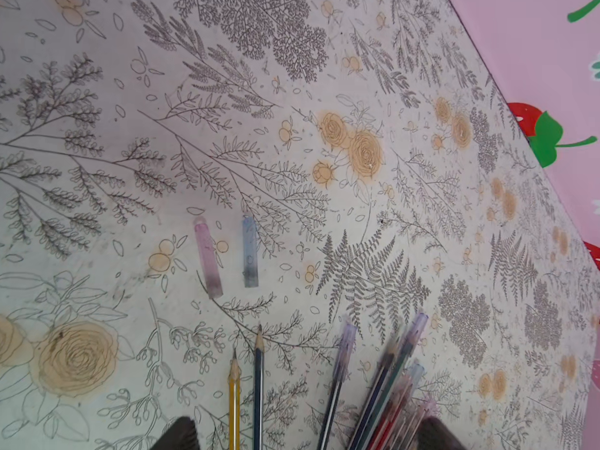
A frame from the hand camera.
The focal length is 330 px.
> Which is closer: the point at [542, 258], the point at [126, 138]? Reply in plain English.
Checking the point at [542, 258] against the point at [126, 138], the one with less depth is the point at [126, 138].
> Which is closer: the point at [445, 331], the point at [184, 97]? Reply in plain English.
Checking the point at [445, 331] against the point at [184, 97], the one with less depth is the point at [184, 97].
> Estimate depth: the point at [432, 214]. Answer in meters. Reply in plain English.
The point at [432, 214] appears at a camera distance of 0.357m.
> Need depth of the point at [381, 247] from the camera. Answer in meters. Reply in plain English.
The point at [381, 247] sits 0.311m from the camera.
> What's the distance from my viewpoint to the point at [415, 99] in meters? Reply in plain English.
The distance from the camera to the point at [415, 99] comes out to 0.349m.
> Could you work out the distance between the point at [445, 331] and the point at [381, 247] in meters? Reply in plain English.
The vector from the point at [445, 331] to the point at [381, 247] has a length of 0.138m.
